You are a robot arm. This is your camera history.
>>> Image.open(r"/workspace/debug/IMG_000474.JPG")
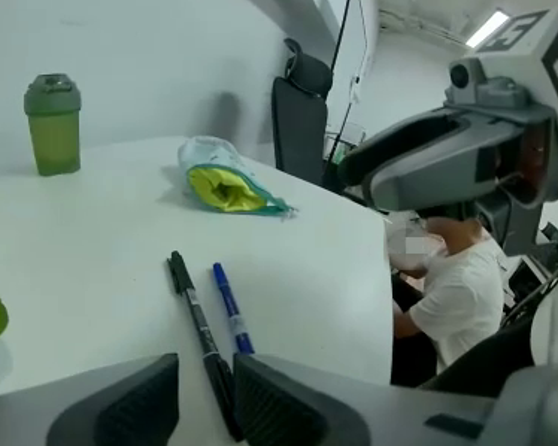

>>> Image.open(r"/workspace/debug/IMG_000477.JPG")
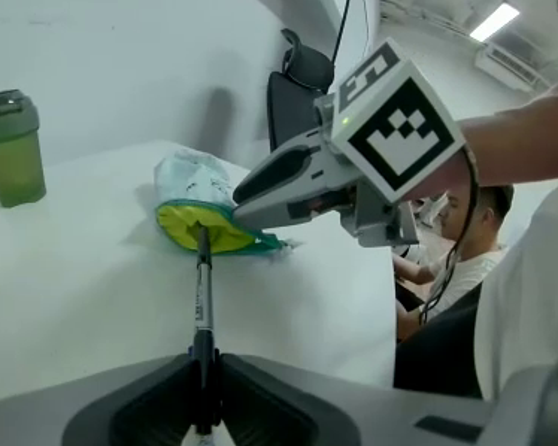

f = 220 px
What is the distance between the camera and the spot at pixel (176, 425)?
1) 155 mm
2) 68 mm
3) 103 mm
2)
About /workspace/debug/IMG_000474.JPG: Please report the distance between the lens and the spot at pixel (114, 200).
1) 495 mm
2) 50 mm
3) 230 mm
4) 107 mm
3)
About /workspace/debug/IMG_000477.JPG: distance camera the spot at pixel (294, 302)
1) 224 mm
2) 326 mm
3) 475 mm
1)
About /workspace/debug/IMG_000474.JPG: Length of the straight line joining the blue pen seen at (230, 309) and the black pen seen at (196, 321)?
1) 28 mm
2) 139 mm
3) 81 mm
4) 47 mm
1)
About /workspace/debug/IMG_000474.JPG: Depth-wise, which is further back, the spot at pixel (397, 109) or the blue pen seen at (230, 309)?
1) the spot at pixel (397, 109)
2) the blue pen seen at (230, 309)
1)
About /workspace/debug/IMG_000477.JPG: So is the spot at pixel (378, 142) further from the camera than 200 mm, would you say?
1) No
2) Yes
1)
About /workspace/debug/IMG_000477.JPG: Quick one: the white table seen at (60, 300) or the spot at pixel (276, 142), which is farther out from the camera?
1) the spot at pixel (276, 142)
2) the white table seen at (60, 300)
1)
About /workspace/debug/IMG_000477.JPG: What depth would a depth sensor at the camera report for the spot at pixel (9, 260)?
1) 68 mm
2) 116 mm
2)
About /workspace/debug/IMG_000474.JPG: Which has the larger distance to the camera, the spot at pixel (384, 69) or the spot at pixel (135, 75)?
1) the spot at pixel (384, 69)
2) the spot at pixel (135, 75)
1)
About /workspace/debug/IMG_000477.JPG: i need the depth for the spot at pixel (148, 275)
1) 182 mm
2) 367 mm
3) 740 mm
1)
